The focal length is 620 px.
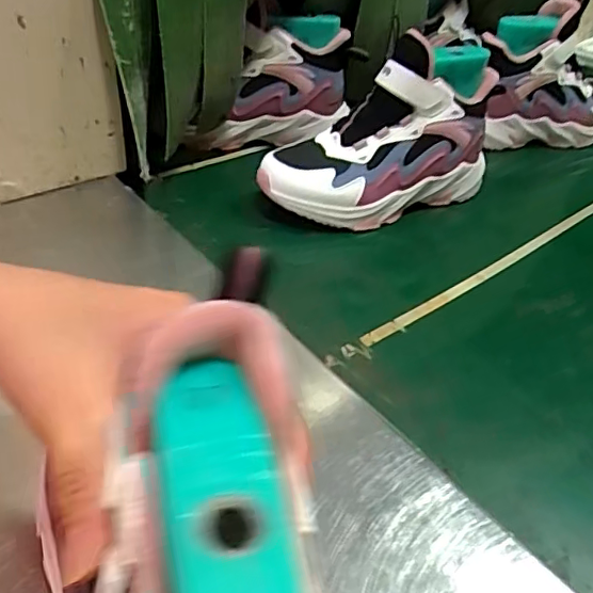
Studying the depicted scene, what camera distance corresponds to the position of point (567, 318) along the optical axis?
51.6 cm

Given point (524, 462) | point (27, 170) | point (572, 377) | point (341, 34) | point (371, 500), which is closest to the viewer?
point (371, 500)

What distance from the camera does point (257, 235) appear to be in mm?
590

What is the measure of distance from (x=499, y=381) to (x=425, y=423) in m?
0.075

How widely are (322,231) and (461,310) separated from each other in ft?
0.504

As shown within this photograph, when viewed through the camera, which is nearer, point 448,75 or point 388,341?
point 388,341

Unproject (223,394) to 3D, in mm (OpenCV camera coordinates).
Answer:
(-22, 29, 183)

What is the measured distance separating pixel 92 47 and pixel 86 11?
0.089ft

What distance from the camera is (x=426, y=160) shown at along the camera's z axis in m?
0.606

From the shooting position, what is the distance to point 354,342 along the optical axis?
1.547 feet

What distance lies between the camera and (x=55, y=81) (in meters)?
0.505

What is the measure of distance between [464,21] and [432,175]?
35.6 centimetres

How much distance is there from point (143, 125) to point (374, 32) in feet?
1.014

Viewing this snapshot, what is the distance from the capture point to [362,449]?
0.347 metres

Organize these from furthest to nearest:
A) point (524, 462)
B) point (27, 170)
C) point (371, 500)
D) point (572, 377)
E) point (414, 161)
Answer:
1. point (414, 161)
2. point (27, 170)
3. point (572, 377)
4. point (524, 462)
5. point (371, 500)

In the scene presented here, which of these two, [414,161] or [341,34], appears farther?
[341,34]

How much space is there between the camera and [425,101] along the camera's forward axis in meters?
0.581

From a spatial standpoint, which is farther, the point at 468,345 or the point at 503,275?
the point at 503,275

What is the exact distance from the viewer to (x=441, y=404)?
0.436 metres

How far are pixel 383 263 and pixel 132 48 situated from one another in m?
0.318

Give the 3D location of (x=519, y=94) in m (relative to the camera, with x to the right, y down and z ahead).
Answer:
(0.268, -0.242, 0.742)

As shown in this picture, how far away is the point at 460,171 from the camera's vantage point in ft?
2.090

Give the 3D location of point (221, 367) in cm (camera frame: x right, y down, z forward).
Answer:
(-2.3, 2.2, 19.1)
